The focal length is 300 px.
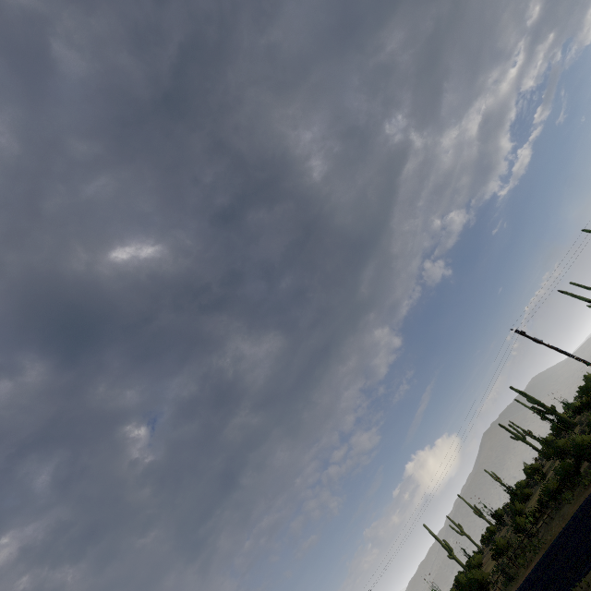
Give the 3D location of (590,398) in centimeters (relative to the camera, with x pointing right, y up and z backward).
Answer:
(3782, -1320, -3788)

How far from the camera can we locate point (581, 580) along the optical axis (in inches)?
480

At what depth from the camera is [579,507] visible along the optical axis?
1842 centimetres

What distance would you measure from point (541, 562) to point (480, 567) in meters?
40.7

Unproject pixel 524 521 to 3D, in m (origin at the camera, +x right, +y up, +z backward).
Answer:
(22.67, -22.30, -29.19)

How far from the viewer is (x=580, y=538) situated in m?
15.0

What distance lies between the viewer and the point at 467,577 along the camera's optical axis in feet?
122

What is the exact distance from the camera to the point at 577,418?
149ft

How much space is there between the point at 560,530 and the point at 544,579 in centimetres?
476

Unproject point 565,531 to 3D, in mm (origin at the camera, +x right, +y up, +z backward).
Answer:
(16510, -14422, -18062)

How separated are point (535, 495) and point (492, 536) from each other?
73.3 ft

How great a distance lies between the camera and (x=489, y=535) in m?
53.3

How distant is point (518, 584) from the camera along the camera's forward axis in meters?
20.9

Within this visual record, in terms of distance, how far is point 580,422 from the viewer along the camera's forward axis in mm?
36594

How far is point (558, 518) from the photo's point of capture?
68.9 ft

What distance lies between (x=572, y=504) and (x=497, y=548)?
17564 mm

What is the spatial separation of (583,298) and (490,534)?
1733 inches
